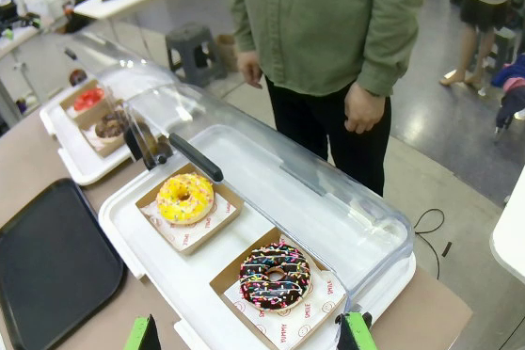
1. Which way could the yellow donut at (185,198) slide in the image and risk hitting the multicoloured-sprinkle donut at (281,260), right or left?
right
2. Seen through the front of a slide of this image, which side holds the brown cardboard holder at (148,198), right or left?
left
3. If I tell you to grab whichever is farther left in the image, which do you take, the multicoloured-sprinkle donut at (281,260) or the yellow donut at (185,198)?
the yellow donut
